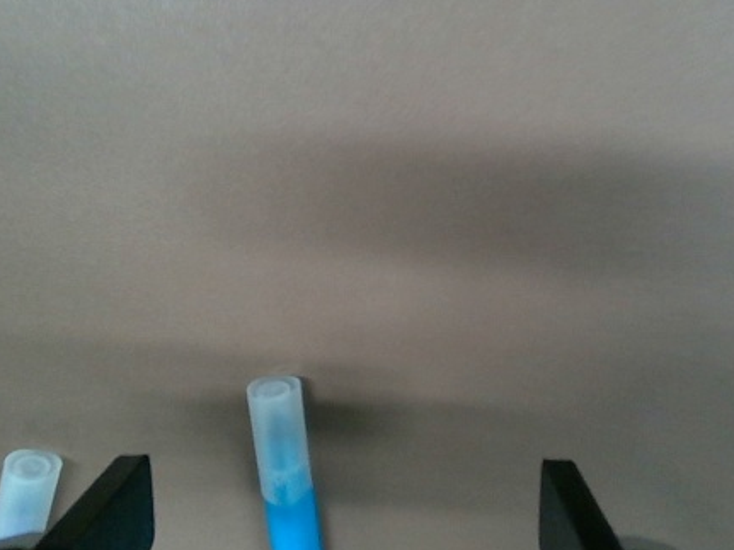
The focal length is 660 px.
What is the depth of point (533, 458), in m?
0.20
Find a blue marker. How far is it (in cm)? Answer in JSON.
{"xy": [275, 395], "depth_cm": 19.0}
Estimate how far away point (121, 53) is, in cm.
16.9
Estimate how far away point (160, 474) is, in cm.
20.2
